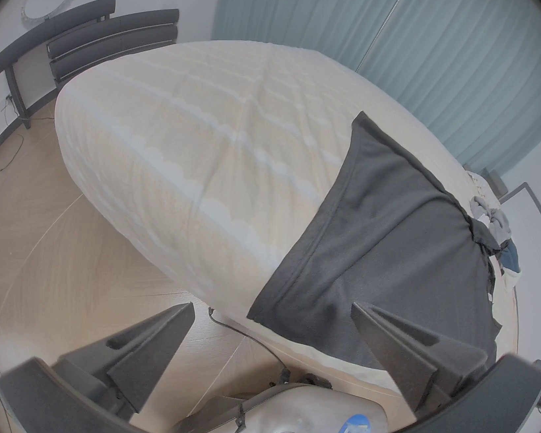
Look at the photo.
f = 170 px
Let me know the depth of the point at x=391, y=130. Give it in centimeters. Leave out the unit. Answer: 36.3
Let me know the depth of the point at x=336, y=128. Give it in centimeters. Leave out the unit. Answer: 25.0
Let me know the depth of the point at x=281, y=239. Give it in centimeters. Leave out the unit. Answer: 13.1
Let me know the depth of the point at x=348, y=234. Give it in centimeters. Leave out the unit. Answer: 14.3
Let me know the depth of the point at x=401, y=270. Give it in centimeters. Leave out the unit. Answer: 14.2
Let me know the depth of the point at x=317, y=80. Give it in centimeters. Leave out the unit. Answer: 37.9
